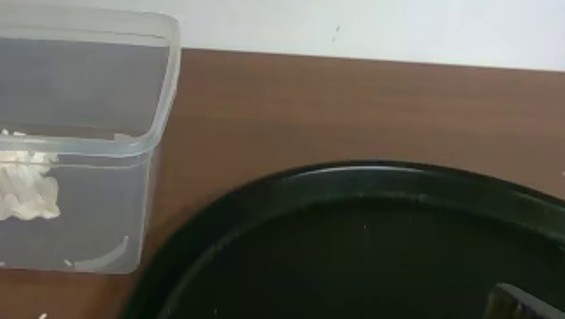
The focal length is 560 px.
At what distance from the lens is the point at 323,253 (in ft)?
1.196

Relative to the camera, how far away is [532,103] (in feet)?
1.977

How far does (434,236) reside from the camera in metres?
0.394

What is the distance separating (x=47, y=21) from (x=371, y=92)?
1.040ft

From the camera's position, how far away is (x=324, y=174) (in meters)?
0.407

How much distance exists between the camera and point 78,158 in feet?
0.883

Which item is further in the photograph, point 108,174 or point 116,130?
point 116,130

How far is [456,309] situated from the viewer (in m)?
0.344

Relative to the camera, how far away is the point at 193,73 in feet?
1.845

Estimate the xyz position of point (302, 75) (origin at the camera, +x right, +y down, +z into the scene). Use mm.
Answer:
(19, -88, 590)

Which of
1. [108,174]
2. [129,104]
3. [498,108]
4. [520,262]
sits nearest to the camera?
[108,174]

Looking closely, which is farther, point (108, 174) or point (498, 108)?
point (498, 108)

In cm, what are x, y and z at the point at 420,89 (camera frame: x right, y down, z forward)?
(14.0, -7.3, 59.7)

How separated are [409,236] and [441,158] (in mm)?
118

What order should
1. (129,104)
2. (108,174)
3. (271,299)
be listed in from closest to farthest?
1. (108,174)
2. (271,299)
3. (129,104)

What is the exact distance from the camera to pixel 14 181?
0.278 m

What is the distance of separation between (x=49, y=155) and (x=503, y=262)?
28.8 centimetres

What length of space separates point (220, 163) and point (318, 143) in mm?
90

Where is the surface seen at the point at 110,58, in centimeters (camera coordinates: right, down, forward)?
(-13.4, -7.8, 42.0)

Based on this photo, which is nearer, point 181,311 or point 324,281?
point 181,311

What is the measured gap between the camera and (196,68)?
1.874 feet

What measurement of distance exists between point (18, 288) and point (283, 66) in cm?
37.2

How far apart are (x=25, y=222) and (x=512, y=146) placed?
1.341 ft
